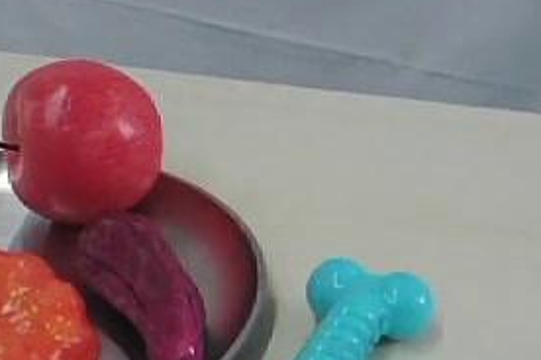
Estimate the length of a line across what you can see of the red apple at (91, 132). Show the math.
Actual span ~ 7.9 cm
Opposite edges: (9, 177), (151, 101)
Apparent span = sqrt((151 - 9)**2 + (177 - 101)**2) = 161 px
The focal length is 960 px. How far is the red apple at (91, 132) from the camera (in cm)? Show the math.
Distance = focal length * actual span / apparent span = 960 * 7.9 / 161 = 47.1 cm
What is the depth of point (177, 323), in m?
0.41
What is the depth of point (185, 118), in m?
0.62
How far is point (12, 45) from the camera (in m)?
1.06
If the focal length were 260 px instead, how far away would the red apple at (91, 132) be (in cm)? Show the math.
Distance = focal length * actual span / apparent span = 260 * 7.9 / 161 = 12.8 cm
